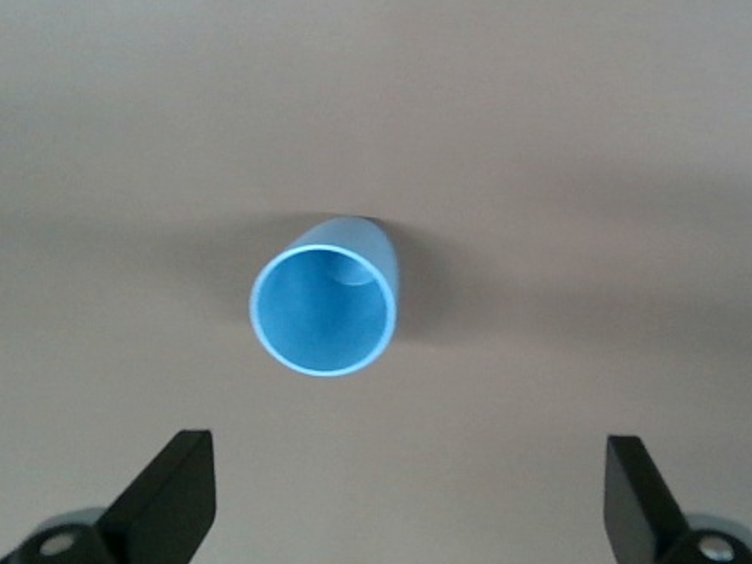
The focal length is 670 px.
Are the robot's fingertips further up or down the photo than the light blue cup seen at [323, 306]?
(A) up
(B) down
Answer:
B
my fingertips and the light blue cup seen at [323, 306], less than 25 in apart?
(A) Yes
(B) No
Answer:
A
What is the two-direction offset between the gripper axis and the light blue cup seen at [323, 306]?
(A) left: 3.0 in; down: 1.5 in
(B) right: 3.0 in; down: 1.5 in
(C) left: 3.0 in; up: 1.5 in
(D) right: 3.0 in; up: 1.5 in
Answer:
A
